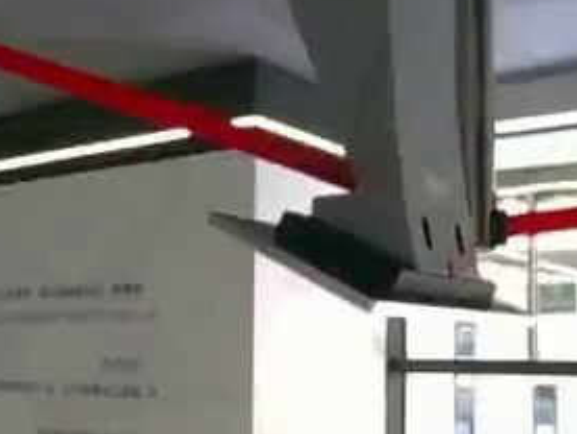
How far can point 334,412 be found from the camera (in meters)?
3.691

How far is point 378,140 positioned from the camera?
1.311m

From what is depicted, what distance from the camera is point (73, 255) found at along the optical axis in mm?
3890

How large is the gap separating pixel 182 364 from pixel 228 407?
27.7 centimetres

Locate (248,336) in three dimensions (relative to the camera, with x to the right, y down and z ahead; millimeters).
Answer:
(-144, 444, 3293)

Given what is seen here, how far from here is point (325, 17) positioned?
1.390 m

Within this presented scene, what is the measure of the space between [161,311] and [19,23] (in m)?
1.169

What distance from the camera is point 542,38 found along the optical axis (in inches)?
127.25

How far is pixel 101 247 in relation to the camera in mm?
3808

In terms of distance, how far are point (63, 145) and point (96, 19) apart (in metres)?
1.029

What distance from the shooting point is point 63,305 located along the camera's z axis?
3.875 metres

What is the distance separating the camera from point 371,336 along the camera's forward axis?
13.088 ft

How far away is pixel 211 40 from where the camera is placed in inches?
129.57

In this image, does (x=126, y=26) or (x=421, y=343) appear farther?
(x=421, y=343)

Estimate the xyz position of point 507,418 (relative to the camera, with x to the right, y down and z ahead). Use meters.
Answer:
(0.947, 0.871, 3.812)

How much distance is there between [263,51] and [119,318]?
1.211 m

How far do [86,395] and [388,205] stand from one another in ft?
8.936

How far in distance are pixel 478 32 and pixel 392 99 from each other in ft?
1.633

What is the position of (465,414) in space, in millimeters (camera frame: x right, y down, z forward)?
(788, 876, 3925)
